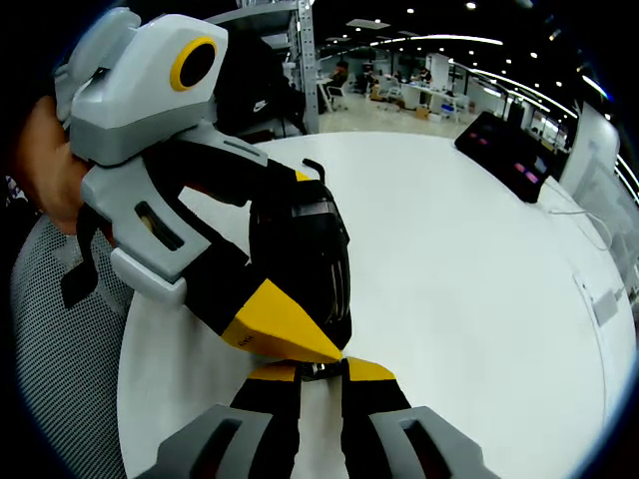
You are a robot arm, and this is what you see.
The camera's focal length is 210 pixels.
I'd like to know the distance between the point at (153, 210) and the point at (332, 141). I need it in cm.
about 38.4 cm
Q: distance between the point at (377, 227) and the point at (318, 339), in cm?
about 15.0 cm
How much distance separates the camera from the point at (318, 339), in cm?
about 8.3 cm
